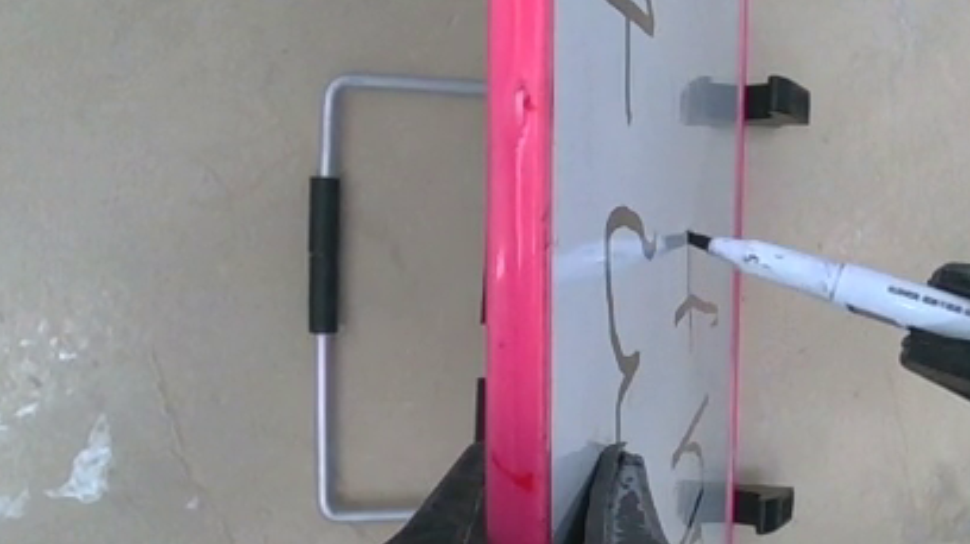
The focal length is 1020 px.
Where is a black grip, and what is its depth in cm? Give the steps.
Pixel: (324, 186)
Edges: (324, 176), (324, 333)
Span in the image = 333 - 176 = 157 px
Actual span ~ 5.3 cm
Depth = focal length * actual span / span in the image = 1020 * 5.3 / 157 = 34.4 cm
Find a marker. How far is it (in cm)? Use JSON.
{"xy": [911, 305], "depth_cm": 21.0}
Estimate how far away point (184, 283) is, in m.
0.337
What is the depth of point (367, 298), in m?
0.355
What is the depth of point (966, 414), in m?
0.433
